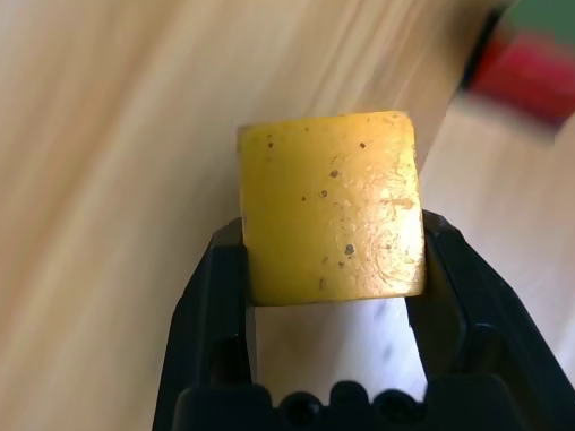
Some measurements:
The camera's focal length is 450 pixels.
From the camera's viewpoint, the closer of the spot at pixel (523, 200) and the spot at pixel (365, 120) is the spot at pixel (365, 120).
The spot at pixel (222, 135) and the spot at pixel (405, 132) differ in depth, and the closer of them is the spot at pixel (405, 132).
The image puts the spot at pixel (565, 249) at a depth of 0.190 m.
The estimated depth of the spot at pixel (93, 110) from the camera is 0.197 m.
